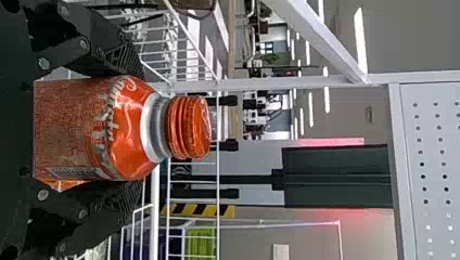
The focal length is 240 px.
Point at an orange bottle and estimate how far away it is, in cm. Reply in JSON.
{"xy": [130, 127], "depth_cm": 12.3}
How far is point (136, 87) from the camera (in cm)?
13.6
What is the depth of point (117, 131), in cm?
11.9
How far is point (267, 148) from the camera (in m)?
1.82
